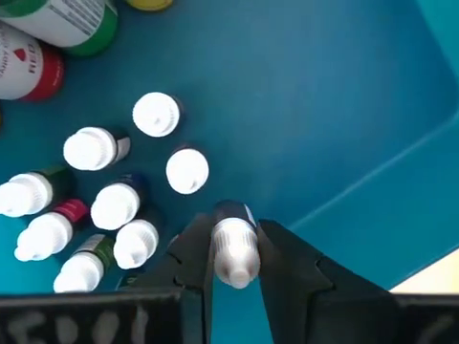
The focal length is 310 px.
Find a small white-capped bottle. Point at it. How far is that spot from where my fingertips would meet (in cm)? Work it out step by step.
Where the fingertips would meet: at (238, 229), depth ≈ 11.0 cm
Small white-capped bottle: at (96, 147), depth ≈ 12.2 cm
Forward = object depth − fingertip depth = 12.2 − 11.0 = 1.2 cm
Right of the fingertips ≈ -5.5 cm
Down from the fingertips ≈ -3.0 cm
Distance = √(forward² + right² + down²) = √(1.2² + (-5.5)² + (-3.0)²) = 6.4 cm
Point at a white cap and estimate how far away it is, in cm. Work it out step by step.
Pixel: (155, 109)
Edge pixels: (136, 104), (177, 124)
Apparent span = √((177 − 136)² + (124 − 104)²) = 46 px
True span ≈ 1.9 cm
Distance = focal length × true span / apparent span = 310 × 1.9 / 46 = 12.8 cm
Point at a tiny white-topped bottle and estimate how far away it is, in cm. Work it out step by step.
Pixel: (45, 238)
Edge pixels: (36, 217), (65, 246)
Apparent span = √((65 − 36)² + (246 − 217)²) = 41 px
True span ≈ 1.7 cm
Distance = focal length × true span / apparent span = 310 × 1.7 / 41 = 12.9 cm
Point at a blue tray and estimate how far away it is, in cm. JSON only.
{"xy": [344, 94], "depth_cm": 15.7}
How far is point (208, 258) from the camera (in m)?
0.073
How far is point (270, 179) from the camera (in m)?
0.165
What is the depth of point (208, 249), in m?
0.076
